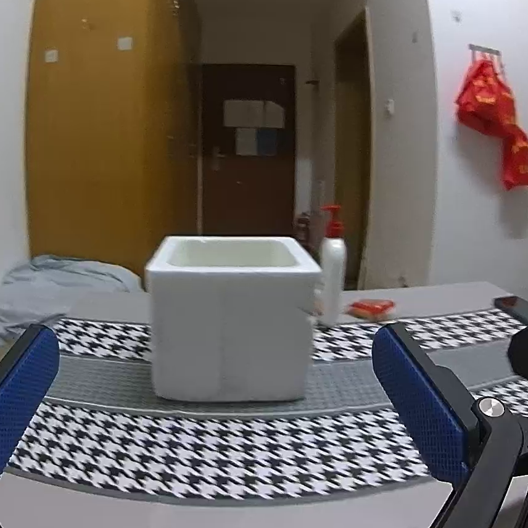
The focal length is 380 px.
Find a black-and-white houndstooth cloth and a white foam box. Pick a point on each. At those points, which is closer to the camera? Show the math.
Black-and-white houndstooth cloth: at (103, 449), depth ≈ 31.1 cm
White foam box: at (230, 302), depth ≈ 38.0 cm
Comparison: 31.1 < 38.0
Answer: black-and-white houndstooth cloth
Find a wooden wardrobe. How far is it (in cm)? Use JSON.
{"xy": [117, 26], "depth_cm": 151.7}
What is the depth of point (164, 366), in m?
0.393
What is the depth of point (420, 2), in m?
1.402
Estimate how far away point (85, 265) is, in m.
1.608
